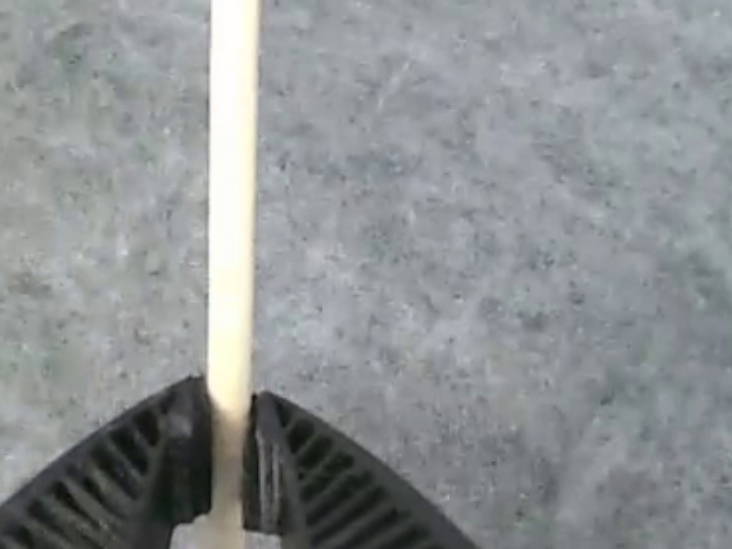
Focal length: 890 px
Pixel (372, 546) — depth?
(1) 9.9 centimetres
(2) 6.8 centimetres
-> 1
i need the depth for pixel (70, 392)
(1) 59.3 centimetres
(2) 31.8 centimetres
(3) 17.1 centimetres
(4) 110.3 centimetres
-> 3
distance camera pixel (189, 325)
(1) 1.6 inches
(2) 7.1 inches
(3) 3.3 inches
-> 2
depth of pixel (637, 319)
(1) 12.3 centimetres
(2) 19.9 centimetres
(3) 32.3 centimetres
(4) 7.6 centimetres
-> 2
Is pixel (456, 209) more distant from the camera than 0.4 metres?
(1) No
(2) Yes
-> 1
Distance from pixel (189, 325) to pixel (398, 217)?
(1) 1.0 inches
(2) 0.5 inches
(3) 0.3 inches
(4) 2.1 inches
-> 4
